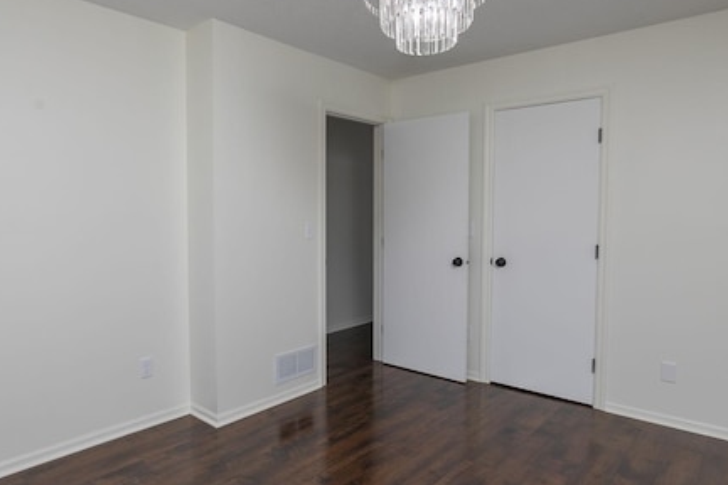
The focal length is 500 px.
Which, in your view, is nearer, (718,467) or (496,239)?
(718,467)

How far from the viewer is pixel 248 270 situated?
3.26 m

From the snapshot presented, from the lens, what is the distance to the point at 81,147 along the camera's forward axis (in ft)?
8.81

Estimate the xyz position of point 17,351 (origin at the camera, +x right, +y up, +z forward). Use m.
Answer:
(-1.81, -0.57, 2.43)

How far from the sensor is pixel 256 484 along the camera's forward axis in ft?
7.96

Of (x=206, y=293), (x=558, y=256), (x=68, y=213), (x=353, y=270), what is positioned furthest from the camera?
(x=353, y=270)

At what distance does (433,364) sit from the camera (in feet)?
13.8

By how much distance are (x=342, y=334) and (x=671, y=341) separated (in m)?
3.15

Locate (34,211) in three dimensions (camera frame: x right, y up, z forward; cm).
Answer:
(-175, 16, 249)

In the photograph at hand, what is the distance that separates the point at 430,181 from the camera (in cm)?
419

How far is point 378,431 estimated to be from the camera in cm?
309

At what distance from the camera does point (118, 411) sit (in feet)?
9.46

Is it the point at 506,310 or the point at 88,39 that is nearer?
the point at 88,39

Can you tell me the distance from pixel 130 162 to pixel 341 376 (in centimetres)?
235

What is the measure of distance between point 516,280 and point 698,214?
1178 millimetres

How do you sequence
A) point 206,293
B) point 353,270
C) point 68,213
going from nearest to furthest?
point 68,213, point 206,293, point 353,270

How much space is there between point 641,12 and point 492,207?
151cm

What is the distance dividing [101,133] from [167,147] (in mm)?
434

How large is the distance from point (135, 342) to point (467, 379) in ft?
8.36

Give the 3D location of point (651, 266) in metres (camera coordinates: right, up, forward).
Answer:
(1.81, -0.16, 3.41)

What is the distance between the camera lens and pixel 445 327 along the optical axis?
13.6ft

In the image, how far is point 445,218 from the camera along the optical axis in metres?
4.12

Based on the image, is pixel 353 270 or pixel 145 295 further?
pixel 353 270
